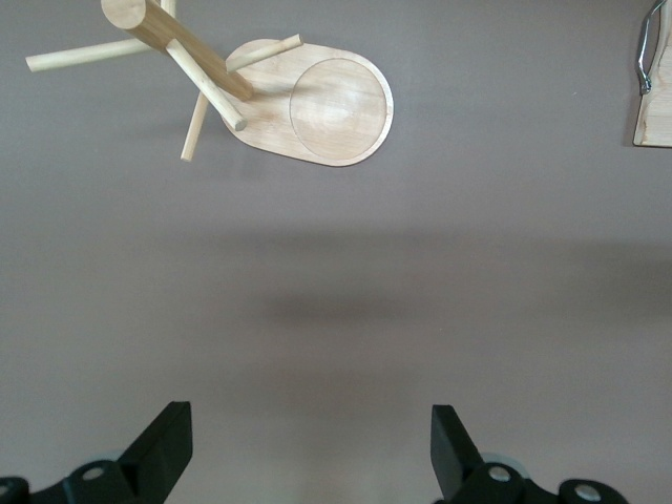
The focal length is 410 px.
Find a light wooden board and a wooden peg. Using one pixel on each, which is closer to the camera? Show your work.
Light wooden board: at (320, 107), depth ≈ 49.9 cm
Wooden peg: at (141, 18), depth ≈ 22.1 cm
Depths: 22.1 < 49.9
Closer to the camera: wooden peg
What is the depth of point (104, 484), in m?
0.10
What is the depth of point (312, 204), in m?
0.53
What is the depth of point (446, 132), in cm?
51.1
